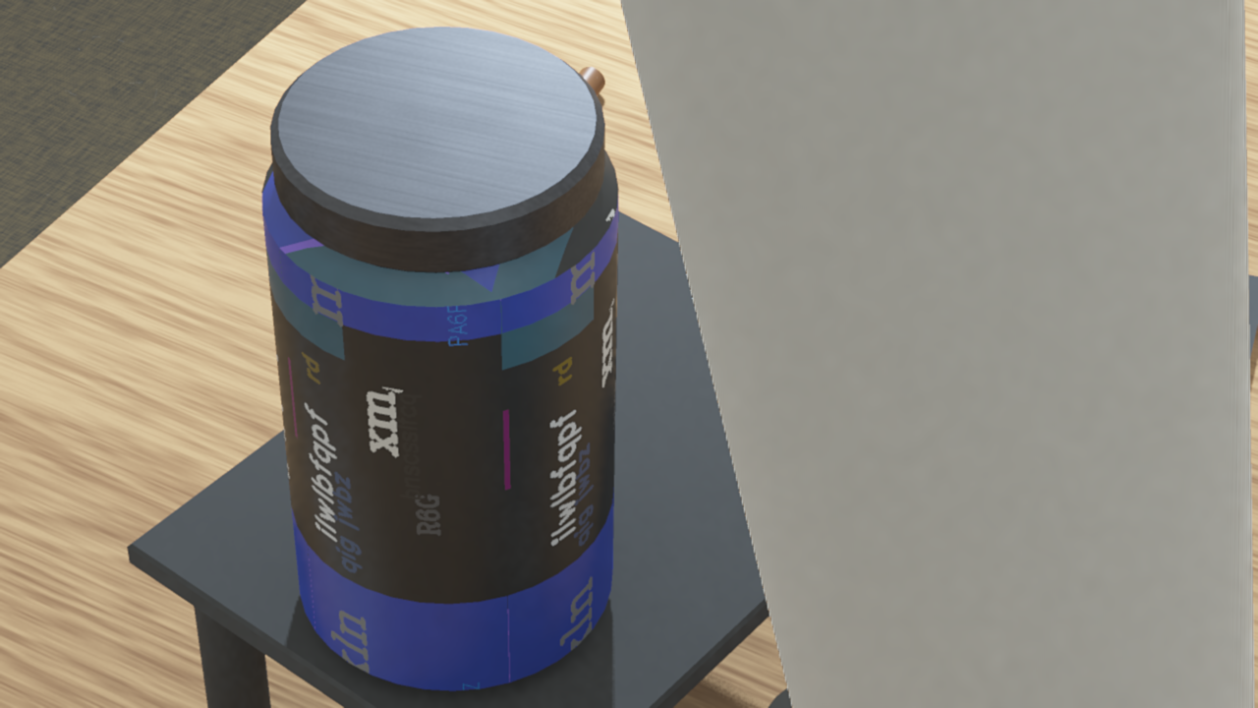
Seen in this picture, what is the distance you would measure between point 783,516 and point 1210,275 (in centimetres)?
7.6

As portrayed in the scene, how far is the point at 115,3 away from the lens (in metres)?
2.528

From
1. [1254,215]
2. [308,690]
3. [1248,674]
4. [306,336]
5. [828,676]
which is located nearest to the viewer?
[828,676]

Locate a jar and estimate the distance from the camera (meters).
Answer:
(446, 352), 0.576 meters

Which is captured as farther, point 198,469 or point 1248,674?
point 198,469

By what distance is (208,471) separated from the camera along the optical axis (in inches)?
32.21

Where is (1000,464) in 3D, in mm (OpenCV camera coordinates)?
(51, 15, 370)

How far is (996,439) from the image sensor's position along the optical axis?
0.366 meters

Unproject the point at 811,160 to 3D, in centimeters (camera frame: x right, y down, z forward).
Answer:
(2.3, -2.4, 33.1)

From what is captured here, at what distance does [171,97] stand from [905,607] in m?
2.088

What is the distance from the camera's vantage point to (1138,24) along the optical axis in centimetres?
31.9

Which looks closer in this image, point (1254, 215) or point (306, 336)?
point (306, 336)

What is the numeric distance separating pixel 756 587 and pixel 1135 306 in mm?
338

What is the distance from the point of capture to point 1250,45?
39.10 inches

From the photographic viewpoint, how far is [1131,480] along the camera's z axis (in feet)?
1.250

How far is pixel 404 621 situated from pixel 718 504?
108 millimetres

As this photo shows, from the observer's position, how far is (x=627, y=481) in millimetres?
713

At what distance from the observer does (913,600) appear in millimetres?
397
